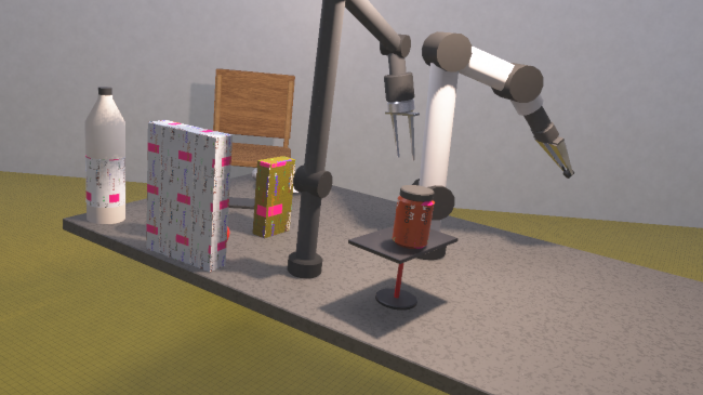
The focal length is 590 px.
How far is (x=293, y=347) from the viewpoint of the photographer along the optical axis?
6.968 ft

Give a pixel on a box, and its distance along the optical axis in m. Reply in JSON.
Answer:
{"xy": [274, 196], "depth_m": 1.364}

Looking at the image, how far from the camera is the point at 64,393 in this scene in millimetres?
1715

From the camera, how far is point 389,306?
110.1 centimetres

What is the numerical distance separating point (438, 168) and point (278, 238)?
0.40m

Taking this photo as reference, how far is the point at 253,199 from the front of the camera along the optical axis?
5.347 feet

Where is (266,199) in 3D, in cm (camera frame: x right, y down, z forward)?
(-19.6, 0.5, 134.8)

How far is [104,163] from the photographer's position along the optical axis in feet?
4.28

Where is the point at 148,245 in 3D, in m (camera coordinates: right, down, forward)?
(-0.431, 0.101, 1.229)

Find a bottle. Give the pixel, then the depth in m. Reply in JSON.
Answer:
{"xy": [105, 161], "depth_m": 1.303}

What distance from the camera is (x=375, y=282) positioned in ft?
3.96

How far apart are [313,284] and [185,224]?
28.2 centimetres

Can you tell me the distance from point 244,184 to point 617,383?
117.3 cm

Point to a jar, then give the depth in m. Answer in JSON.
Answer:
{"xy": [413, 216], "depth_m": 1.033}

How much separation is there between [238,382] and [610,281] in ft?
3.77

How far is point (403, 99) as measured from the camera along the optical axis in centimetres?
145.5

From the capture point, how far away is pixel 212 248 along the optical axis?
114.9 centimetres
